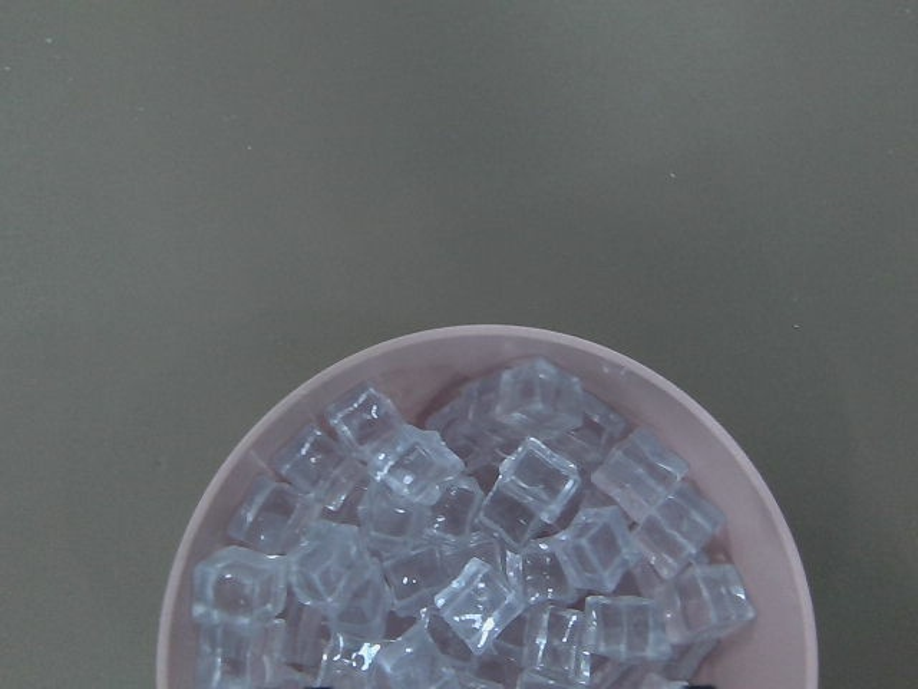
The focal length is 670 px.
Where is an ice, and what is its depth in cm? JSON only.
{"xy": [240, 584], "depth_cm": 22.7}
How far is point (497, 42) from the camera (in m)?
0.341
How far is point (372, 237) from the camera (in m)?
0.324
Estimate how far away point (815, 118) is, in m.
0.335
